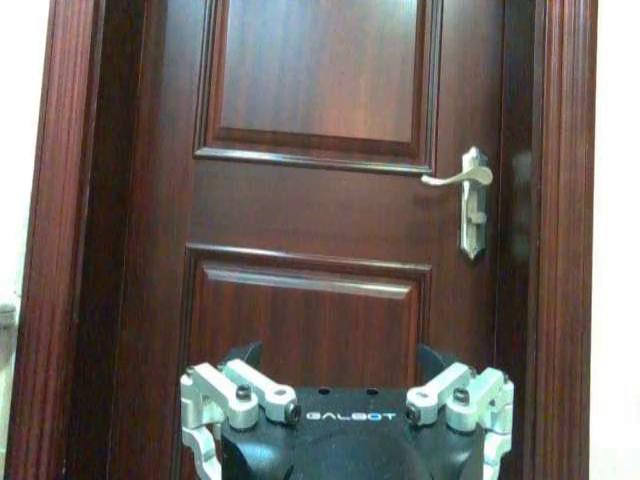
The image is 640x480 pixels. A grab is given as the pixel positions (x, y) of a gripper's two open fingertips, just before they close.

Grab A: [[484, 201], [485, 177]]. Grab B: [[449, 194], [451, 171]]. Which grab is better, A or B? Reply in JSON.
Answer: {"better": "B", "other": "finger_hits_object"}

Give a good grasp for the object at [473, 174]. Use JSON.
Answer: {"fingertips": [[450, 170], [451, 195]]}

